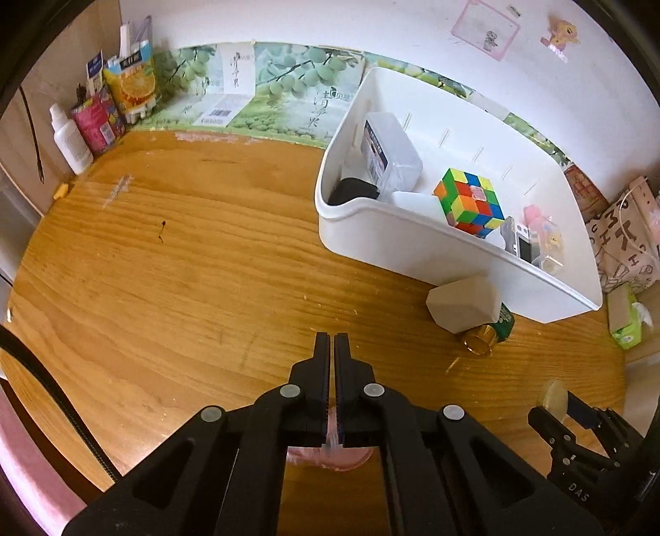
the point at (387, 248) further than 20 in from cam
no
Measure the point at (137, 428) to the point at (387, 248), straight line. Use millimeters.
254 mm
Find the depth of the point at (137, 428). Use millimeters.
135 mm
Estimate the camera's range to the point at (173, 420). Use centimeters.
14.7 cm
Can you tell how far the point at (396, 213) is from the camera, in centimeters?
14.1 cm
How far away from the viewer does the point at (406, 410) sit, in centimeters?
6.5 cm
